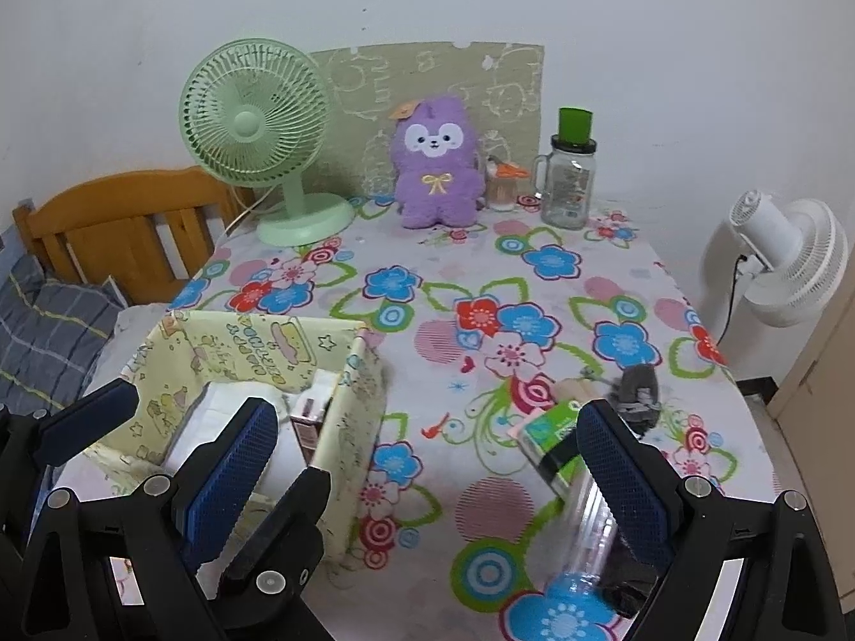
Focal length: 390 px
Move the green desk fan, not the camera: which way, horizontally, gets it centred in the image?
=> right
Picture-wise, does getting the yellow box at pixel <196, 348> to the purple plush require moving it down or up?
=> up
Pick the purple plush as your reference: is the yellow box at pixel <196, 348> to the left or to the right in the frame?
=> left
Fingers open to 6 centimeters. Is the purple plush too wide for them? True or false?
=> true
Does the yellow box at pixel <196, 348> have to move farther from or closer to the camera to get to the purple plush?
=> farther
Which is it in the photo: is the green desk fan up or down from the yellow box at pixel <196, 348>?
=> up
